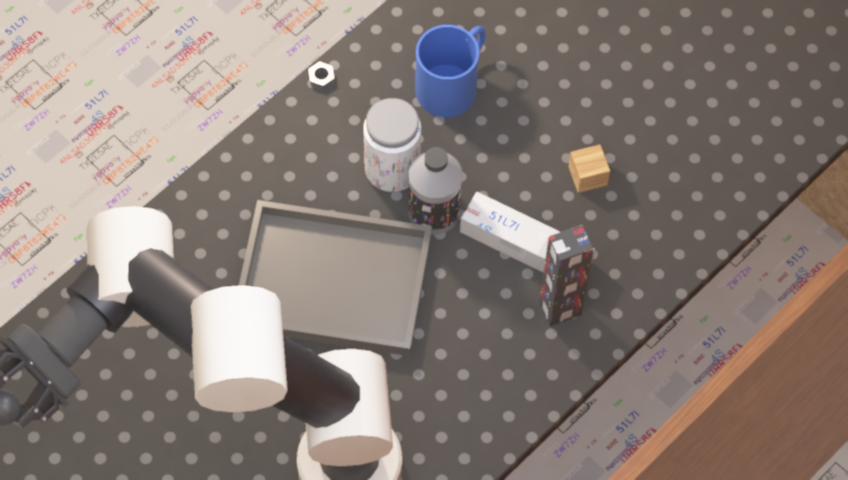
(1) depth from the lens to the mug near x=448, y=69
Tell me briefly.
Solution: About 10.3 feet from the camera.
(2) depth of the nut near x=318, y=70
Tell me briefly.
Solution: About 10.3 feet from the camera.
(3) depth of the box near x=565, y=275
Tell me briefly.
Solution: About 9.4 feet from the camera.
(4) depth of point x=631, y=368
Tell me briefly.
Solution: About 12.0 feet from the camera.
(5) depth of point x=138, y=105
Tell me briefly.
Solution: About 12.7 feet from the camera.
